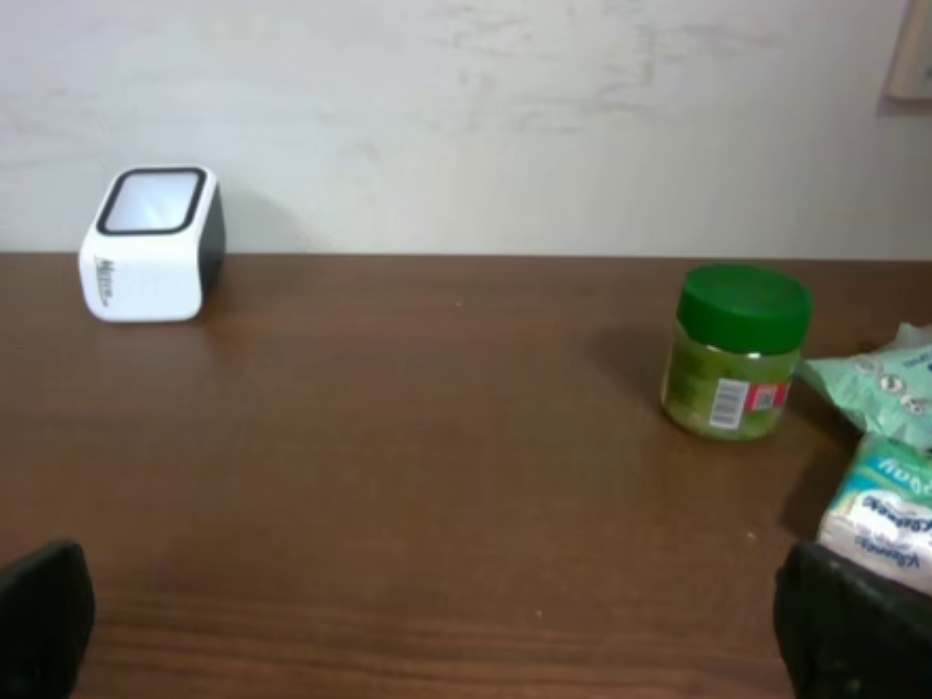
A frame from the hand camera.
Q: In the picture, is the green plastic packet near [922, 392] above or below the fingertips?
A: above
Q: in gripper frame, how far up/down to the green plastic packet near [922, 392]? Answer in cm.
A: down: 11.1 cm
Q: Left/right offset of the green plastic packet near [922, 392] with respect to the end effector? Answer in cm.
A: right: 26.8 cm
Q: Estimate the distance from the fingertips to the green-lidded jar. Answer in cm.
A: 30.9 cm
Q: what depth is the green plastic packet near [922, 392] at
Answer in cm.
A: 36.6 cm
